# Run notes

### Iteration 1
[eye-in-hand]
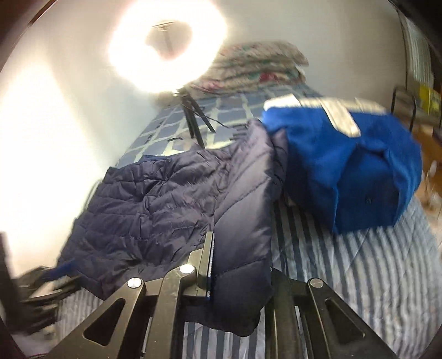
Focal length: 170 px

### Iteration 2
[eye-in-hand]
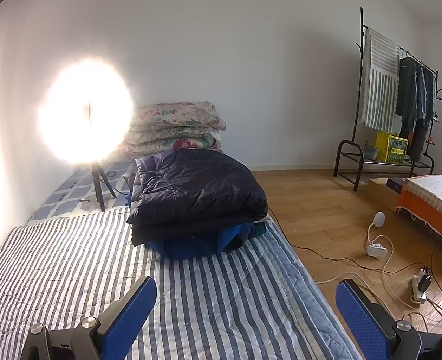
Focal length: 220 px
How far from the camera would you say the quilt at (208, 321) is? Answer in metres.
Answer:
Depth: 0.305 metres.
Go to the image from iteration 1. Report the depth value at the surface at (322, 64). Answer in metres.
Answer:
It's 0.949 metres away.
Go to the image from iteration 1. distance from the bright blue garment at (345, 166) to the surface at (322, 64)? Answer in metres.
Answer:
Around 1.498 metres.
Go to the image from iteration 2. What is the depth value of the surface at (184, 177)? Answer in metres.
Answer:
Somewhere near 0.482 metres.
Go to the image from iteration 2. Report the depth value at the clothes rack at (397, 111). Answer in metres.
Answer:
Roughly 1.483 metres.
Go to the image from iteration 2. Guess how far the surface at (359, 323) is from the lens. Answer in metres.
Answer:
The depth is 0.062 metres.
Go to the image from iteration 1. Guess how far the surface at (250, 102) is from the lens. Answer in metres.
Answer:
The camera is 0.597 metres from the surface at (250, 102).
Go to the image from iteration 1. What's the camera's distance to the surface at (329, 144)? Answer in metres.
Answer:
Around 0.197 metres.
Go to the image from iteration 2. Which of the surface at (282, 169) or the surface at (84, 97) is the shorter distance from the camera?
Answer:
The surface at (84, 97) is nearer the lens.
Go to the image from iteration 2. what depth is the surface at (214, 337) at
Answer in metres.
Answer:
The depth is 0.276 metres.
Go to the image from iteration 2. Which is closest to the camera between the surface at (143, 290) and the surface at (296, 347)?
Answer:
Looks like the surface at (143, 290).
